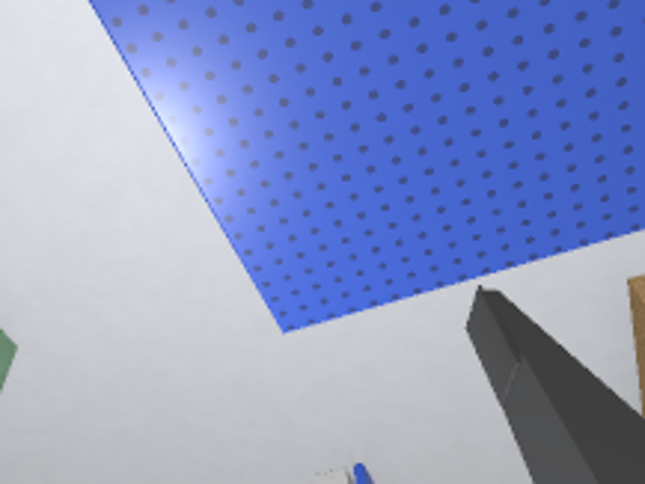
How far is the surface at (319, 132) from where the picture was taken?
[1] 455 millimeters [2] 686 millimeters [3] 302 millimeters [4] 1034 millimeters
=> [3] 302 millimeters
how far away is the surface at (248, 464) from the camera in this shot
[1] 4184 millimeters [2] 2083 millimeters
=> [2] 2083 millimeters
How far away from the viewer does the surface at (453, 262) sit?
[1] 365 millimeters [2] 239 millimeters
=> [1] 365 millimeters
